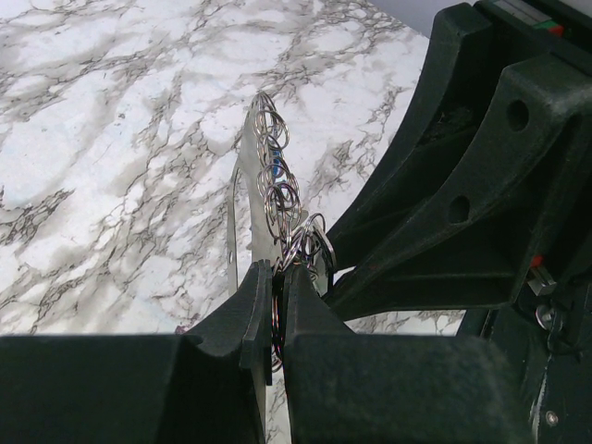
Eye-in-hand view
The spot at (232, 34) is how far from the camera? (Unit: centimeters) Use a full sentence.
The spot at (232, 34) appears at a camera distance of 49.5 centimetres.

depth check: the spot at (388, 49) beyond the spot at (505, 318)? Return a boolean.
True

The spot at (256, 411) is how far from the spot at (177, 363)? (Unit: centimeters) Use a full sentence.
The 3D distance between the spot at (177, 363) and the spot at (256, 411) comes to 4.4 centimetres.

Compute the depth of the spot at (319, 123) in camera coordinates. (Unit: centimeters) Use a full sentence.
From where the picture was taken, the spot at (319, 123) is about 45.0 centimetres away.

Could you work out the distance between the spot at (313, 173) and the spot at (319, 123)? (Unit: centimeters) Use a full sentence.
In the real scene, the spot at (313, 173) and the spot at (319, 123) are separated by 7.9 centimetres, point to point.

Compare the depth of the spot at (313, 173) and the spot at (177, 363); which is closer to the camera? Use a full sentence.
Between the spot at (177, 363) and the spot at (313, 173), the nearer to the camera turns out to be the spot at (177, 363).

